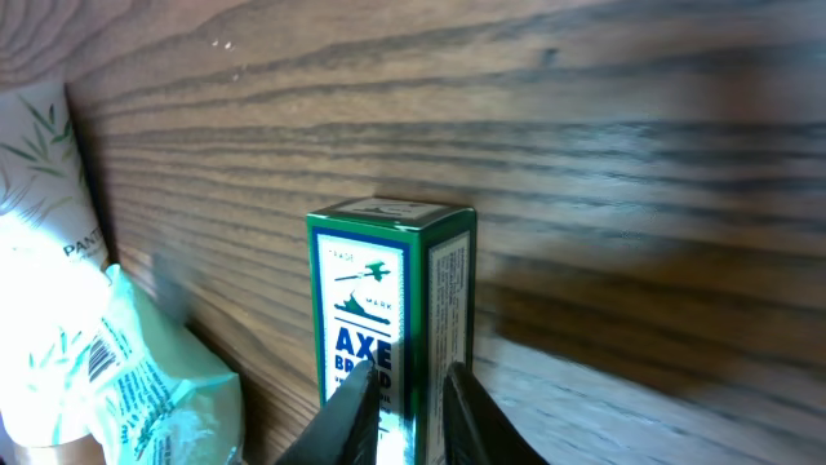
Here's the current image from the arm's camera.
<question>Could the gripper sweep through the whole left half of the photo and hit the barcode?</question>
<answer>yes</answer>
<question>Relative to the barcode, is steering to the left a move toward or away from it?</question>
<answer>toward</answer>
